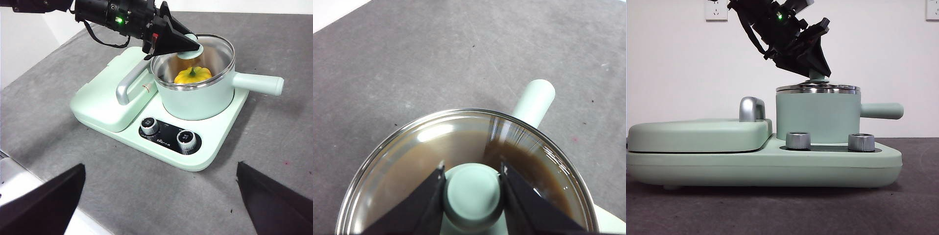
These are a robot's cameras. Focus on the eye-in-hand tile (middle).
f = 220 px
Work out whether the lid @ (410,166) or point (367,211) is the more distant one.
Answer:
It would be the lid @ (410,166).
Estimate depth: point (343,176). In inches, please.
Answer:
The depth is 11.8 in.
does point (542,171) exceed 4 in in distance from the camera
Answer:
Yes.
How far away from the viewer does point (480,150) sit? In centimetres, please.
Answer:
Roughly 18.1 cm.
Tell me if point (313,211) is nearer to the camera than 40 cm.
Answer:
Yes.
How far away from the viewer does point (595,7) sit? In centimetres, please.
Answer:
54.8 cm, roughly.
